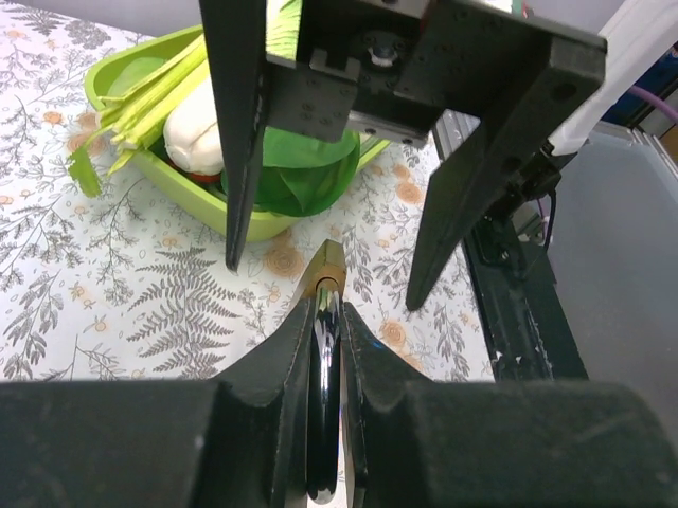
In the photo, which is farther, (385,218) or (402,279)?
(385,218)

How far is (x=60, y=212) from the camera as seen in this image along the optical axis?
0.415 metres

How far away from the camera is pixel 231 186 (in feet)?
0.563

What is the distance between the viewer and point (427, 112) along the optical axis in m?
0.198

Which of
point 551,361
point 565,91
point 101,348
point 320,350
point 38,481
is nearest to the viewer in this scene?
point 38,481

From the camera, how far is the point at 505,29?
13.6 centimetres

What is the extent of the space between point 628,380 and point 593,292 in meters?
0.124

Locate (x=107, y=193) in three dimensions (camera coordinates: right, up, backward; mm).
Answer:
(-239, 69, -442)

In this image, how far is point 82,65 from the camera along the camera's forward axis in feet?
1.768

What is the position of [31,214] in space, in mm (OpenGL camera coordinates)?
(-296, 43, -406)

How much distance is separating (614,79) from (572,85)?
348 mm

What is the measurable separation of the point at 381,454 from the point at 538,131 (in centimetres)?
14.1

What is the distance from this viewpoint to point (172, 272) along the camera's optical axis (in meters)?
0.414

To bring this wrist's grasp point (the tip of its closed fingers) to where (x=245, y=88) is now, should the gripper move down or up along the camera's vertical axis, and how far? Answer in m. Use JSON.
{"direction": "up", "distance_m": 0.080}

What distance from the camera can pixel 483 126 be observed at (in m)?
0.169

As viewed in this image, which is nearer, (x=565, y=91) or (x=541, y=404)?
(x=541, y=404)

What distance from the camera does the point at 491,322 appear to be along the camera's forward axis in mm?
496

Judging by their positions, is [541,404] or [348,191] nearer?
[541,404]

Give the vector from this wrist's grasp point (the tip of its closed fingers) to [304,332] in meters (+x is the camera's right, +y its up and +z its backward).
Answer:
(-0.006, -0.002, 0.039)

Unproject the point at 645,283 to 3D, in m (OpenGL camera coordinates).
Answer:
(0.475, -0.038, -0.619)

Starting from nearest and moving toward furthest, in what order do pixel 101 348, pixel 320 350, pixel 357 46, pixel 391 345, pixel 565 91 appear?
pixel 320 350 → pixel 565 91 → pixel 357 46 → pixel 101 348 → pixel 391 345

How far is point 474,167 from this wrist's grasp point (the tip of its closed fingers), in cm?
8.2

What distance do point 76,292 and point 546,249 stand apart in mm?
582

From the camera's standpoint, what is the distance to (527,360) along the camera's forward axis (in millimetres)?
478

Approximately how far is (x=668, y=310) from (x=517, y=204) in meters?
0.287

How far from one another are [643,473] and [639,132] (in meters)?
1.135

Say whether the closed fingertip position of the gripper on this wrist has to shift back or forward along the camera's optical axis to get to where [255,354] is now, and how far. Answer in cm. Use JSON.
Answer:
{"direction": "back", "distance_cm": 5.6}
